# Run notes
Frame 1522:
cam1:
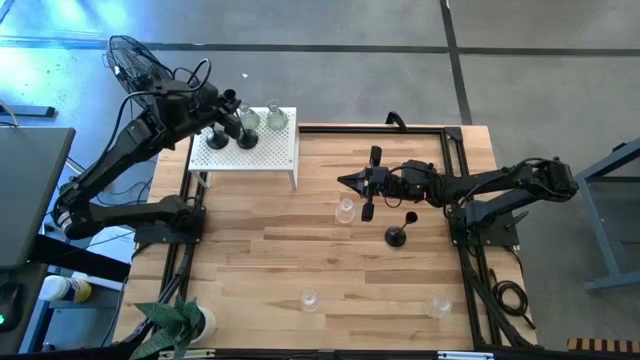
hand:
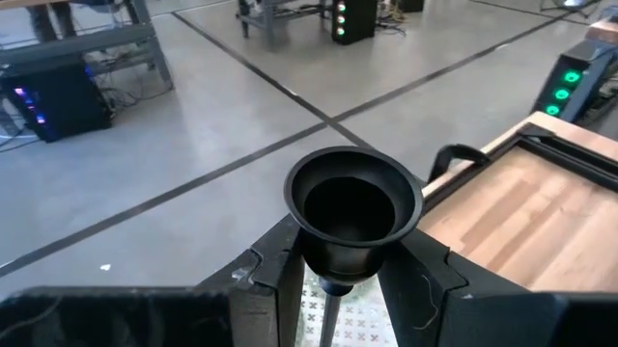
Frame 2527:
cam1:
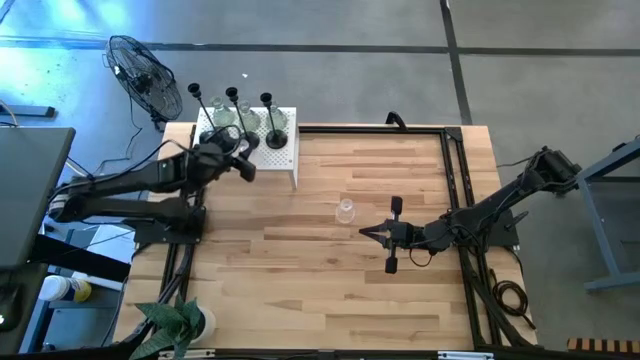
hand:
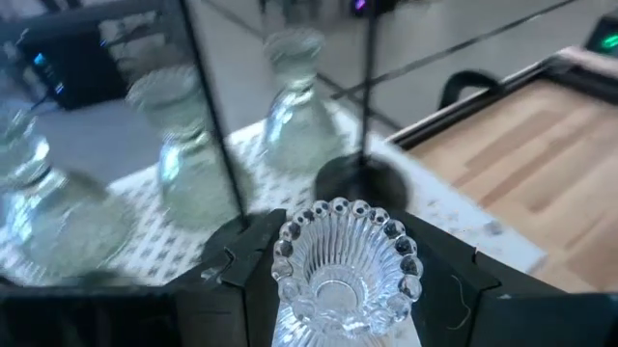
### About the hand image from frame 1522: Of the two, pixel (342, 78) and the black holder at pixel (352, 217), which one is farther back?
Pixel (342, 78)

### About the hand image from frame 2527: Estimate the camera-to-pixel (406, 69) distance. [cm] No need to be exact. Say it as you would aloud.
Two hundred fifty-eight centimetres

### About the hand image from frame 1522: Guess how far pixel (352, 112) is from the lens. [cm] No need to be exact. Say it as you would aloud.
Two hundred fifty-three centimetres

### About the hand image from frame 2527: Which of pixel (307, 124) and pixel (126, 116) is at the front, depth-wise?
Pixel (307, 124)

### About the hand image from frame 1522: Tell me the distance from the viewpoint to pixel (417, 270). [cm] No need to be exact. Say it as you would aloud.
Seven centimetres

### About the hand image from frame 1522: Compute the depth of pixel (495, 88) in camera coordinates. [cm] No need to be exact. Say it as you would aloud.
Two hundred seventy-nine centimetres

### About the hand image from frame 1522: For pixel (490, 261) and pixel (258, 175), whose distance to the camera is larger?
Pixel (258, 175)

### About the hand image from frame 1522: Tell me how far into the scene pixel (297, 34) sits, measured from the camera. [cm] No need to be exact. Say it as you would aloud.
Three hundred eighty-seven centimetres

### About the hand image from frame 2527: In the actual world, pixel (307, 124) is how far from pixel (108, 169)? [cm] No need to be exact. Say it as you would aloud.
Two hundred one centimetres

